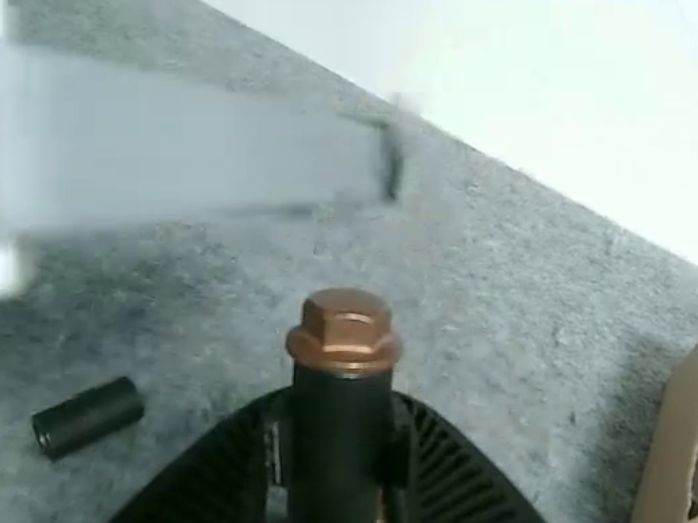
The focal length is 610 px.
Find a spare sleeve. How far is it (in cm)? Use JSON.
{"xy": [87, 417], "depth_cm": 22.0}
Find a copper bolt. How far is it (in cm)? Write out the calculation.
Pixel: (346, 332)
Opposite edges: (343, 287), (343, 377)
Size in the image = 377 − 287 = 90 px
True size ≈ 1.8 cm
Depth = focal length × true size ÷ size in the image = 610 × 1.8 ÷ 90 = 12.2 cm
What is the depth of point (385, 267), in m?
0.354
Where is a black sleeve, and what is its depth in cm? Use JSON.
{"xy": [335, 472], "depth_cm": 11.8}
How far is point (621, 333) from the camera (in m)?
0.360
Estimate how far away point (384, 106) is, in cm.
53.7
